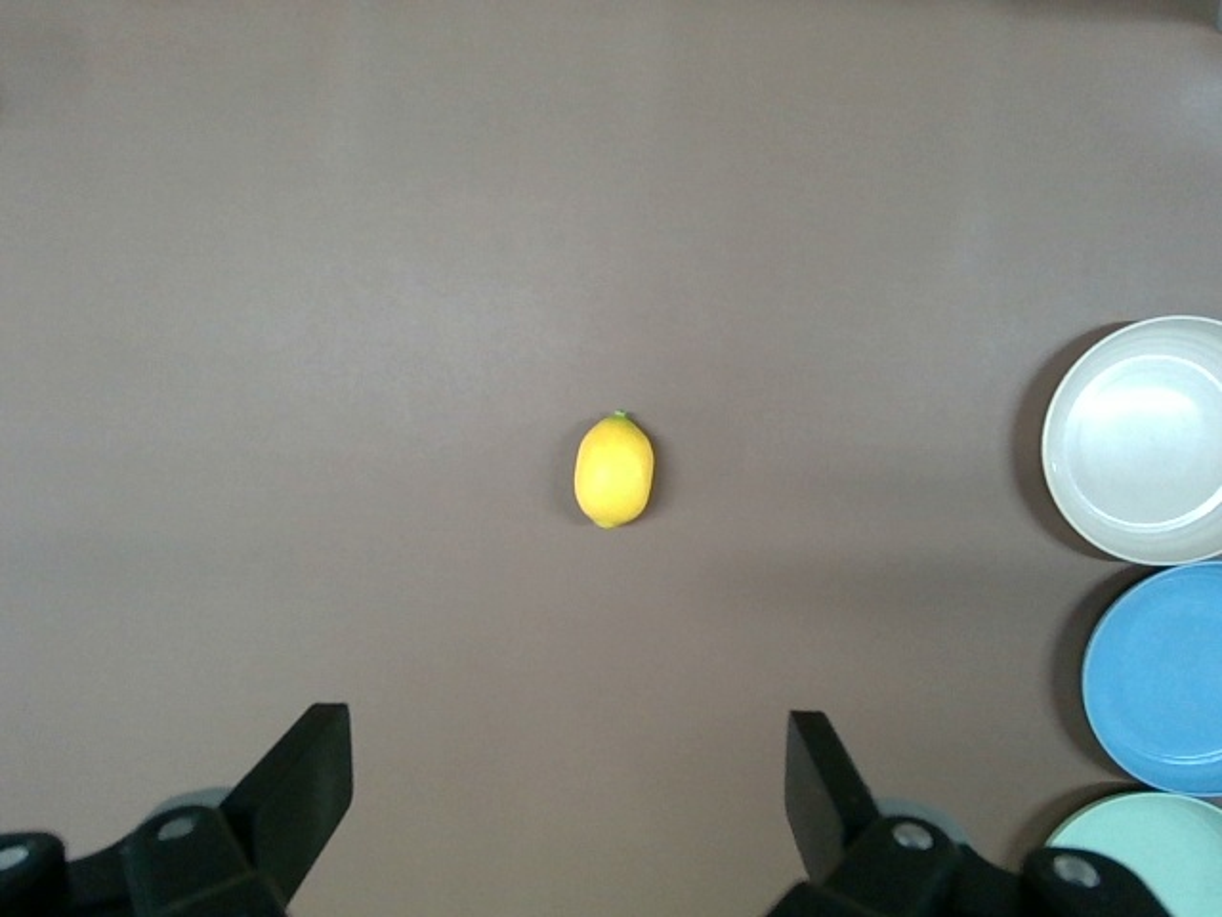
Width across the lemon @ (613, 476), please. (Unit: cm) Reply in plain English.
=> The width of the lemon @ (613, 476) is 6.0 centimetres.
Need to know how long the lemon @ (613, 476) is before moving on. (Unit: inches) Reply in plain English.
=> The actual length of the lemon @ (613, 476) is close to 3.5 inches.
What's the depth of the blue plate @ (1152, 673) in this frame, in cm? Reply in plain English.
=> Relative to the camera, the blue plate @ (1152, 673) sits at a depth of 61.5 centimetres.
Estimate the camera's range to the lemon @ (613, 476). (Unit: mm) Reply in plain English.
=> The lemon @ (613, 476) is at a depth of 575 millimetres.
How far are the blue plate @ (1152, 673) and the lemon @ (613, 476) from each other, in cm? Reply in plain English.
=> Measured in 3D, the distance from the blue plate @ (1152, 673) to the lemon @ (613, 476) is 48.3 centimetres.
